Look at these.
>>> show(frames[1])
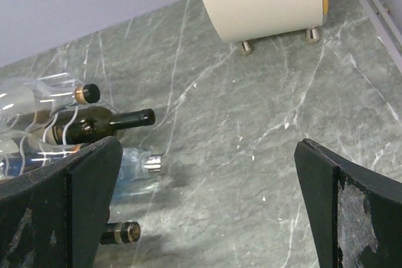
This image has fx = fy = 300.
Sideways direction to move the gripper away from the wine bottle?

right

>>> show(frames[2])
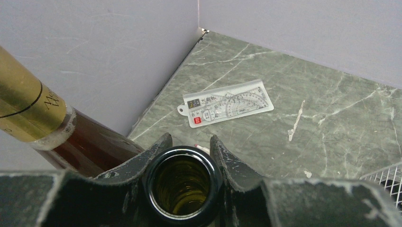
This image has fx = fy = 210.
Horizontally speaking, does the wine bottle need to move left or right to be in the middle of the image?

right

